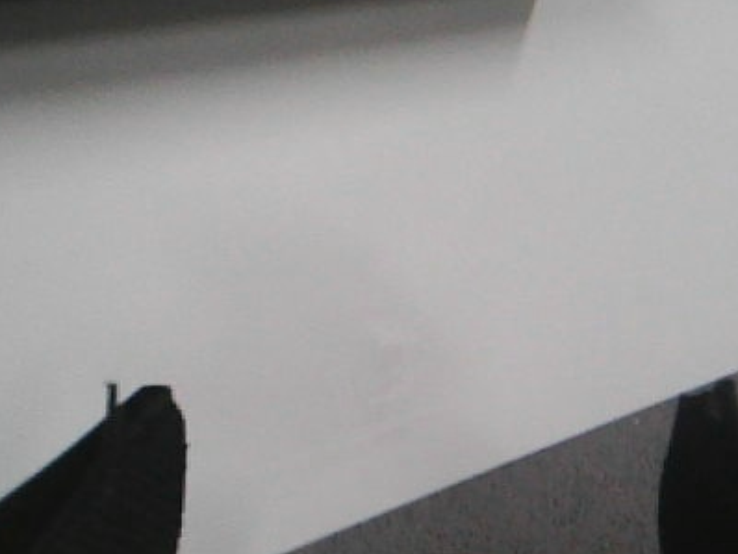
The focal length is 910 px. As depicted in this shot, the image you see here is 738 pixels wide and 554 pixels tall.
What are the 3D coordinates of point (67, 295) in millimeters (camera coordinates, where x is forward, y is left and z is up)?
(407, 129, -7)

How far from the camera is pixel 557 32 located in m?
0.468

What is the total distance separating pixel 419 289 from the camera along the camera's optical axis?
1.600ft

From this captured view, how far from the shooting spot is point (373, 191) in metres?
0.454

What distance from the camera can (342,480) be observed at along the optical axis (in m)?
0.508

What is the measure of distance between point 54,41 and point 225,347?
6.36 inches

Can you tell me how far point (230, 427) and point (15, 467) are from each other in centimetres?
9.6

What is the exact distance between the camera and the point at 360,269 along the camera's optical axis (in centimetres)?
46.7

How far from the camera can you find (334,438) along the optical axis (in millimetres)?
496

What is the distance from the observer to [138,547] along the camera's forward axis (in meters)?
0.098

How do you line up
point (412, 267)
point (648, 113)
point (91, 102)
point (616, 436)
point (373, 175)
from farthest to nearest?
point (616, 436) → point (648, 113) → point (412, 267) → point (373, 175) → point (91, 102)

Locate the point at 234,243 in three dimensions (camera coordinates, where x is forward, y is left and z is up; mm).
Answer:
(432, 63, 16)

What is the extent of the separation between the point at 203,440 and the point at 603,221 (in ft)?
0.829

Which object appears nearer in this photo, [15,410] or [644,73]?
[15,410]

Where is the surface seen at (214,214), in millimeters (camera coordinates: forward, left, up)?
(422, 70, 29)

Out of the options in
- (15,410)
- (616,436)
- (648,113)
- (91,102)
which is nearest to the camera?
(91,102)

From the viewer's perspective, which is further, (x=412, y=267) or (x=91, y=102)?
(x=412, y=267)

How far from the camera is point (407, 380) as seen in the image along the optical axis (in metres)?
0.506

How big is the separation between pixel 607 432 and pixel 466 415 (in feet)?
0.323

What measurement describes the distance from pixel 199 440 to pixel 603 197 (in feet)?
0.846

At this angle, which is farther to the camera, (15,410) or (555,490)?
(555,490)

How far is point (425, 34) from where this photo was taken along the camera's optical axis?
436 millimetres

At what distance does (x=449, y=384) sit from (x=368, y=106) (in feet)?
0.563
